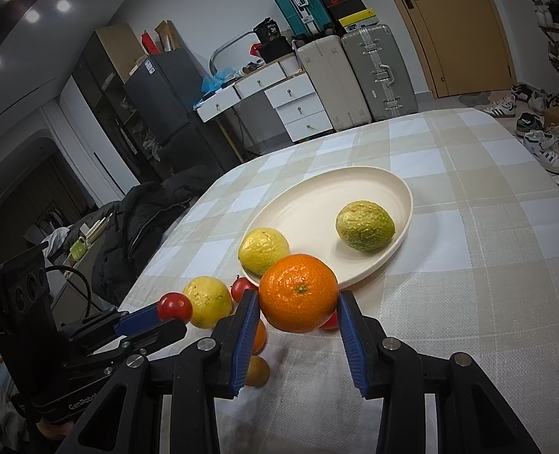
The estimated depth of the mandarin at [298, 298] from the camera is 4 inches.
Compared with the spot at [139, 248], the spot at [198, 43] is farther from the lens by 43 inches.
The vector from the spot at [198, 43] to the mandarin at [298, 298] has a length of 103 inches.
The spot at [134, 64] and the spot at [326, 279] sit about 113 inches from each other.
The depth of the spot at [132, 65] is 70 inches.
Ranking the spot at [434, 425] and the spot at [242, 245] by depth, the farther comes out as the spot at [242, 245].
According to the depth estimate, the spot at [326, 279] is 4 inches from the camera.
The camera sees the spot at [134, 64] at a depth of 71 inches.
